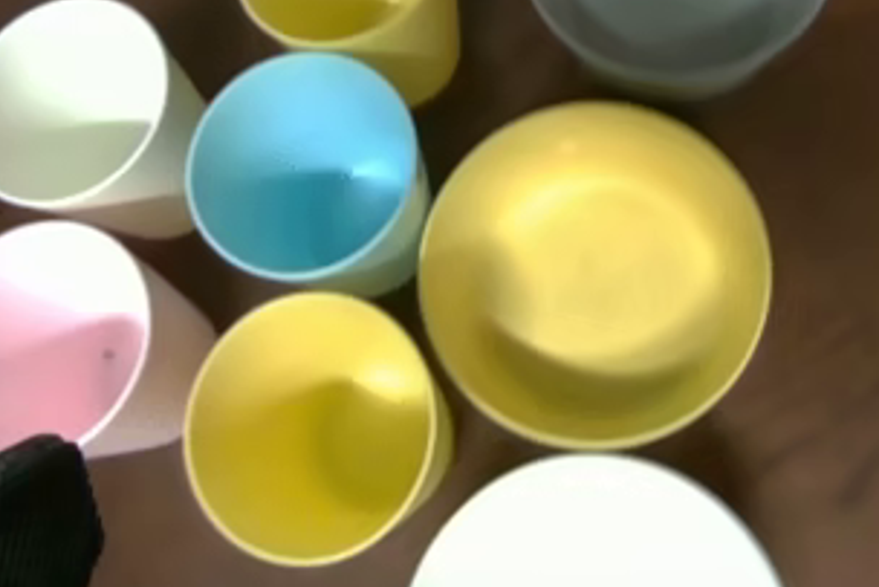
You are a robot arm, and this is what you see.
Horizontal move in the image needed to bring the yellow bowl at (599, 238) to the pink cup: left.
Toward the pink cup, the yellow bowl at (599, 238) must move in the image in this vertical direction: down.
